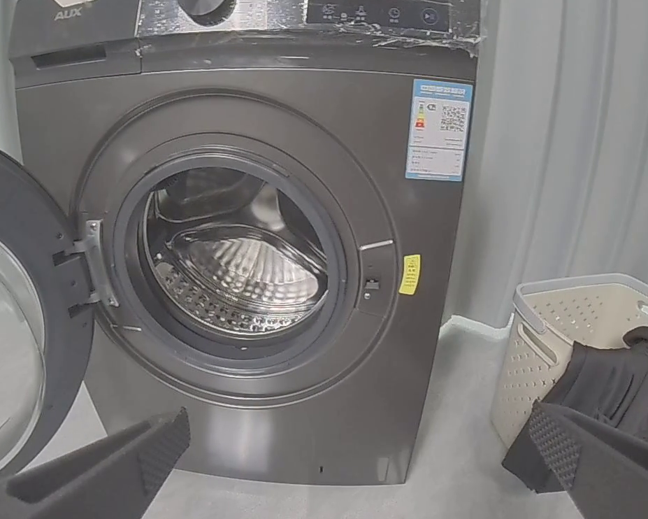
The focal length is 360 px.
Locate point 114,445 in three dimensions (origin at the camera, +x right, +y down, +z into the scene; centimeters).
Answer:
(-5.1, 4.5, 7.6)

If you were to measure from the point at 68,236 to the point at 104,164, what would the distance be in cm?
10.3

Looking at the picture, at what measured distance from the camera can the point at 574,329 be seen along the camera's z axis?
76.3 centimetres

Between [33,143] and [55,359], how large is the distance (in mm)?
292

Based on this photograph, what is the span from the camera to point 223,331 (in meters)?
0.594

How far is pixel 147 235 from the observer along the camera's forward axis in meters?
0.541

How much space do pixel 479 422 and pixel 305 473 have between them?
43.8 cm

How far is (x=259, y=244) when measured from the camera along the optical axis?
0.771 meters

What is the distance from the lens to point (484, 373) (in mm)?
950

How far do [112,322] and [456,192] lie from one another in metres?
0.530

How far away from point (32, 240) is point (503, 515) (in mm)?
880

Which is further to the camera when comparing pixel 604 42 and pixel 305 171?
pixel 604 42

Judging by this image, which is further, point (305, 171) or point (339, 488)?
point (339, 488)

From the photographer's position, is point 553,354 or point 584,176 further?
point 584,176

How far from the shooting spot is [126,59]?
0.354 metres

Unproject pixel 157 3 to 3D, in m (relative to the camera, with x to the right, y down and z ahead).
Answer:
(-0.189, -0.276, 0.326)

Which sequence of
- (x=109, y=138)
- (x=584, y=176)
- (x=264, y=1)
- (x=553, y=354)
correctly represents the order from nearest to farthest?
(x=264, y=1) → (x=109, y=138) → (x=553, y=354) → (x=584, y=176)

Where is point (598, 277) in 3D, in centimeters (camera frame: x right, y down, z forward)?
(64.6, 5.2, 72.2)

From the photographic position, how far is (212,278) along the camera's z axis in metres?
0.741

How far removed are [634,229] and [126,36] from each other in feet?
4.809

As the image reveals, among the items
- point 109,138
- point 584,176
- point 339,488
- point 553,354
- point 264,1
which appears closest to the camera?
point 264,1

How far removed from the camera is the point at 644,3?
26.25 inches

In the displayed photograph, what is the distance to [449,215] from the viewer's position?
0.412 m
